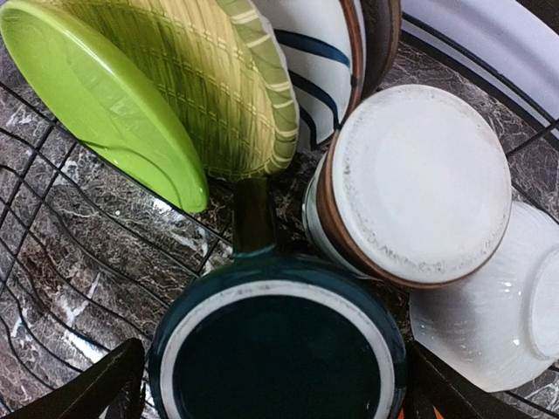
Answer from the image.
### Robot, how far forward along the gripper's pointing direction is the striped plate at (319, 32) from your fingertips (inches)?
The axial distance from the jaws to the striped plate at (319, 32) is 0.9 inches.

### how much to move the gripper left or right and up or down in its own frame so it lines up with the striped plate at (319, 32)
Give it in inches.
The alignment correction needed for the striped plate at (319, 32) in the tool frame is 0.5 inches to the right and 3.9 inches up.

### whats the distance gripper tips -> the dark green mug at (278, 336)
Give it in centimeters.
The dark green mug at (278, 336) lies roughly 2.3 centimeters from the fingertips.

